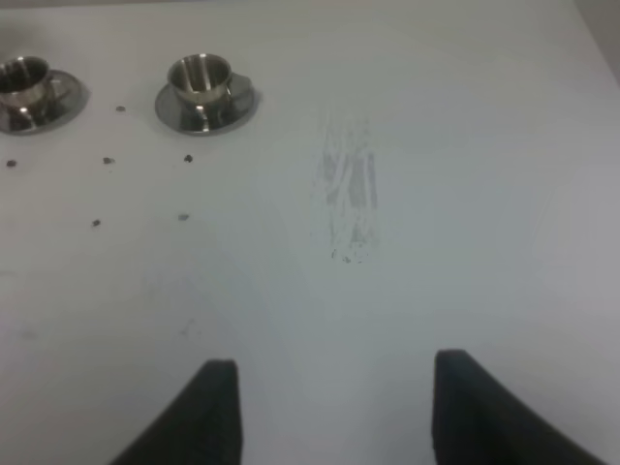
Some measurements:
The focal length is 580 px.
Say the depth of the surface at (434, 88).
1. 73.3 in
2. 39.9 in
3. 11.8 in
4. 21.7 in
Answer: 4
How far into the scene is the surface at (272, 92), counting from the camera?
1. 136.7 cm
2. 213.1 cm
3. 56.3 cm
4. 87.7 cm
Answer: 3
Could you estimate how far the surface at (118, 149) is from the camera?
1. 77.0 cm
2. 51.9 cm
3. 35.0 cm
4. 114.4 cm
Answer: 2
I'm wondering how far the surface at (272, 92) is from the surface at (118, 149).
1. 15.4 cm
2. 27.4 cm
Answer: 1
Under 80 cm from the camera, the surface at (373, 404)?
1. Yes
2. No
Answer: 1
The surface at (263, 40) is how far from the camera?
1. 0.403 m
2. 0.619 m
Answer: 2
